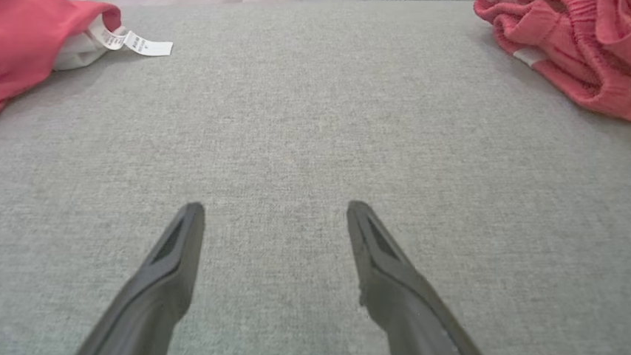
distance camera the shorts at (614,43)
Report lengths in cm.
Close to 19.4 centimeters.
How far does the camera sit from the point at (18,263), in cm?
It's about 13.1 centimeters away.
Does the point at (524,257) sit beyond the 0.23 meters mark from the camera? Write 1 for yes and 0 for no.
0
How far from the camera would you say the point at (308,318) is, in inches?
Maybe 5.0 inches.
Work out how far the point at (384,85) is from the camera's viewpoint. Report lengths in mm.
The point at (384,85) sits about 229 millimeters away.
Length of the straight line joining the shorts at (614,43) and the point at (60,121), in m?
Around 0.299 meters.
